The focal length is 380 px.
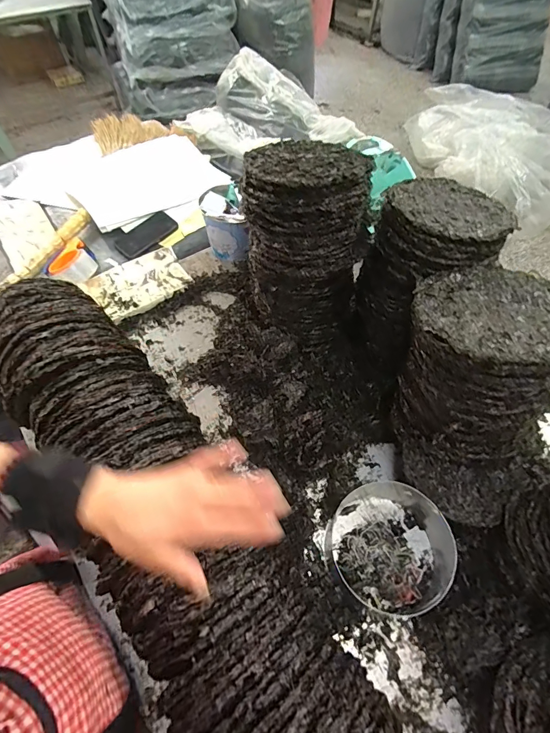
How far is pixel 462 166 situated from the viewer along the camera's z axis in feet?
7.91

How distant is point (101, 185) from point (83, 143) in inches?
7.50

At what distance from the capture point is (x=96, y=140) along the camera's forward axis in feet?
4.03

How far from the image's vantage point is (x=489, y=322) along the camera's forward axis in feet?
1.58

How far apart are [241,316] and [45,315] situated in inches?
15.48

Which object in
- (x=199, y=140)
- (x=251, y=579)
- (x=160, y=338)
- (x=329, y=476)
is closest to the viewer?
(x=251, y=579)

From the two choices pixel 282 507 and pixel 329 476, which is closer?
pixel 282 507

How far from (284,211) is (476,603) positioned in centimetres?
64.7

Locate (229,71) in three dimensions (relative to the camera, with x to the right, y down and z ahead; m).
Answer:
(-0.174, -1.140, 1.435)

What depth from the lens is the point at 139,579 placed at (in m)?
0.45

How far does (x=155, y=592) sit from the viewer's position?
436 mm

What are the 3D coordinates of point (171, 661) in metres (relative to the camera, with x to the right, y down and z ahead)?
(-0.107, 0.305, 0.406)

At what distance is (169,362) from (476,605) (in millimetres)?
692

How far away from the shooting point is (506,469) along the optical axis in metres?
0.65

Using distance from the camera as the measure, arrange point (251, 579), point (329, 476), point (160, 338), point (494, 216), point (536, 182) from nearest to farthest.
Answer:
point (251, 579)
point (494, 216)
point (329, 476)
point (160, 338)
point (536, 182)

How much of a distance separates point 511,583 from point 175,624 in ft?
1.64

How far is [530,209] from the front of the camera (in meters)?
2.17

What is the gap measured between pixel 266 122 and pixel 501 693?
1.53m

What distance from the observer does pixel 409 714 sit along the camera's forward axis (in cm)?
53.7

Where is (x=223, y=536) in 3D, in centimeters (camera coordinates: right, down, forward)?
(-4.8, 16.0, 36.5)

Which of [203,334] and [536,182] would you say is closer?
[203,334]

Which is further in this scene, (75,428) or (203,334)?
(203,334)

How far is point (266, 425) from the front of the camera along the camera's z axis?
725 millimetres
